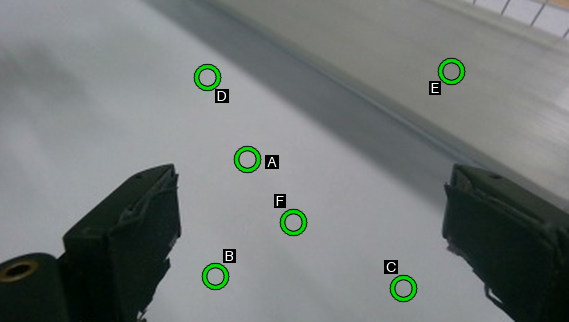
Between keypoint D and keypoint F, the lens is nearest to keypoint F.
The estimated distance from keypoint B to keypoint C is 98mm.
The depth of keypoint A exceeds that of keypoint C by 55mm.
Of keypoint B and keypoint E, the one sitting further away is keypoint E.
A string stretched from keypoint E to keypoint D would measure 187mm.
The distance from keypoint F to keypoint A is 56mm.
